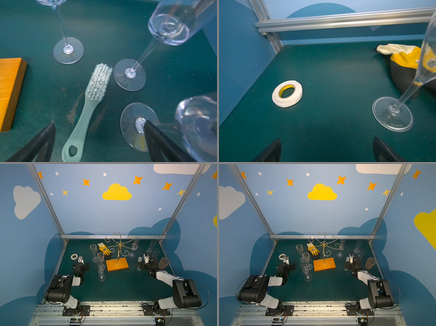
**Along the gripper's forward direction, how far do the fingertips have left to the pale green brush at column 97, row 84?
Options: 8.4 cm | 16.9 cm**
8.4 cm

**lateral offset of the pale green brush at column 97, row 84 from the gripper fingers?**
Right by 0.2 cm.

